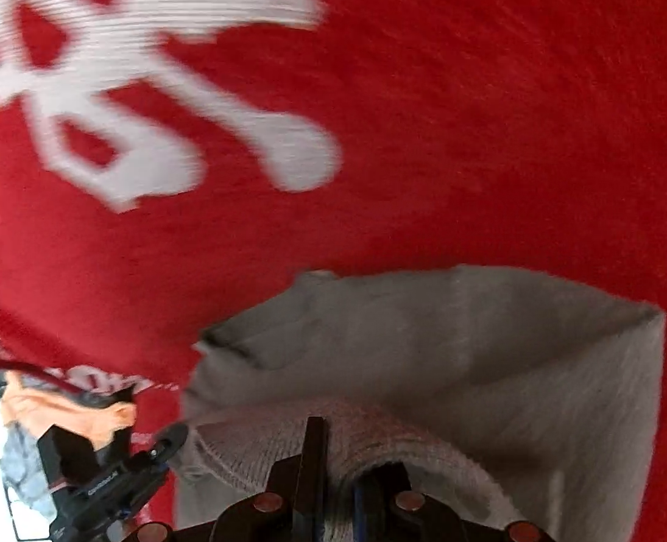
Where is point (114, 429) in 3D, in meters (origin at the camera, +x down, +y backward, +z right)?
(0.401, -0.822, -0.595)

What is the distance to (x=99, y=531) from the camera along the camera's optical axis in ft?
0.829

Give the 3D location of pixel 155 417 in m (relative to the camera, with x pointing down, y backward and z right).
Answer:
(0.307, -0.712, -0.395)

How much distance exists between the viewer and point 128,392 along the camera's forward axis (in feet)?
2.754

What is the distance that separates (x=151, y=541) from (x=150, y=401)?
2.700 feet

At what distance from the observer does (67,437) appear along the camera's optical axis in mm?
299

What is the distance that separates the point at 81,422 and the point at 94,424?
0.044m

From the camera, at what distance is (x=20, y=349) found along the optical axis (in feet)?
1.620

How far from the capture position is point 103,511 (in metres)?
0.268

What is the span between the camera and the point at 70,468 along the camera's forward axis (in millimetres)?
277

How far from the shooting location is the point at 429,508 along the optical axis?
6.7 centimetres

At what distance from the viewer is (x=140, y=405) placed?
2.582 feet

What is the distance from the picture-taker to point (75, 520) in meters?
0.238

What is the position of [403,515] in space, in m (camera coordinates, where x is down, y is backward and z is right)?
(0.051, -0.066, 0.015)
